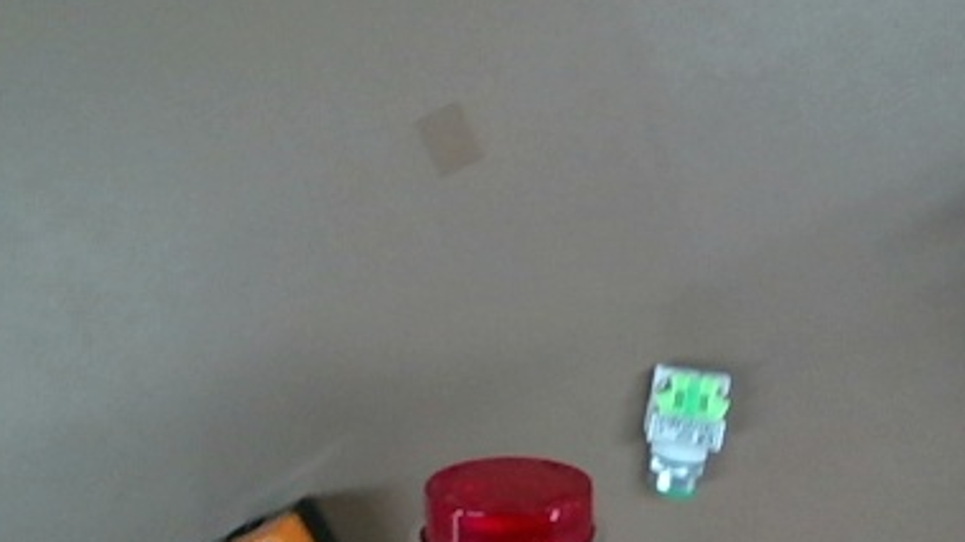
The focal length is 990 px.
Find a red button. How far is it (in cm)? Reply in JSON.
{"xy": [500, 510], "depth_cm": 12.9}
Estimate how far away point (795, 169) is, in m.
0.483
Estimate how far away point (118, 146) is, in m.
0.472
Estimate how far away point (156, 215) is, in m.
0.480
